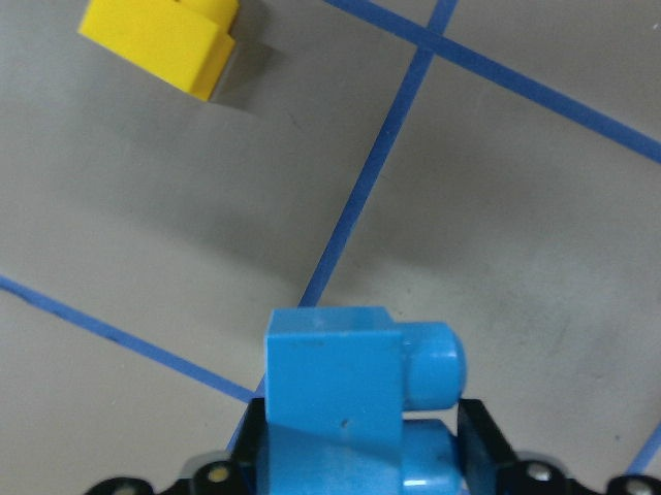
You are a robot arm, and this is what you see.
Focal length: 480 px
pixel [457, 36] z distance from camera: 258 mm
pixel [641, 316] camera depth: 281 mm
pixel [348, 94] camera range: 267 mm
pixel [575, 355] z-depth: 287 mm
